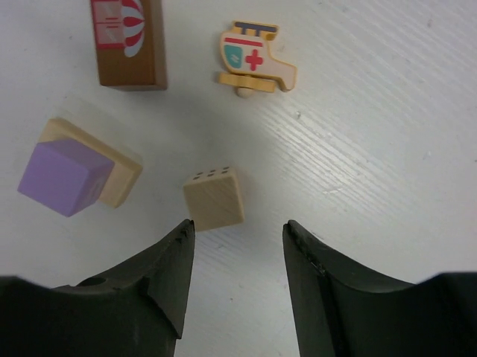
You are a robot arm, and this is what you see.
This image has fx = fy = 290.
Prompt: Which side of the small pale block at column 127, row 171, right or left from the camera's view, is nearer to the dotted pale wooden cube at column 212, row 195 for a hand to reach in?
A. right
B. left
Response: A. right

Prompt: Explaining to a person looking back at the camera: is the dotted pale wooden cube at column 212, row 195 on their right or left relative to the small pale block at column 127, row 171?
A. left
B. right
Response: A. left

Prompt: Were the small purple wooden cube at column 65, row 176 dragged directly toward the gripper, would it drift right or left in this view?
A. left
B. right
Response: B. right

